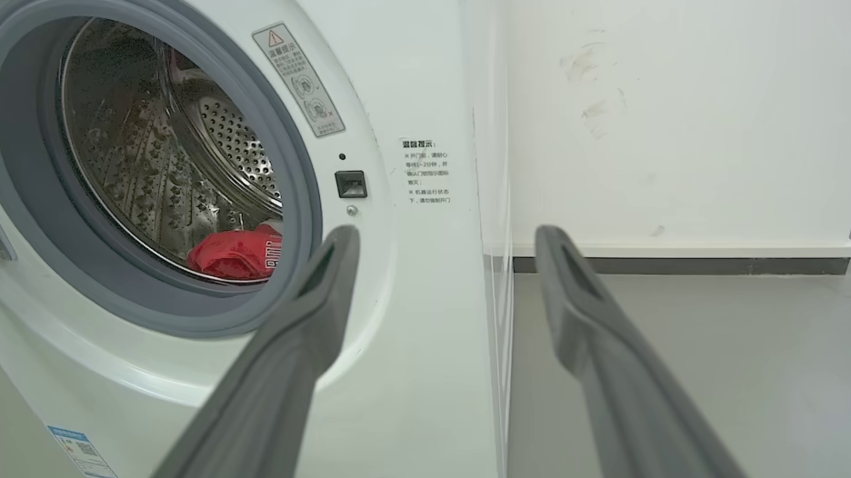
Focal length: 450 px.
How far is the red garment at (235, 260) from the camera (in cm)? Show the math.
True span: about 5.7 cm
Endpoints: (235, 231), (235, 279)
Span in pixels = 279 - 231 = 48 px
Distance = focal length * true span / span in pixels = 450 * 5.7 / 48 = 53.4 cm
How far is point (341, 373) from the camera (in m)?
0.414
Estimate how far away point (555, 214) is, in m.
0.969
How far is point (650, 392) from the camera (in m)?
0.067
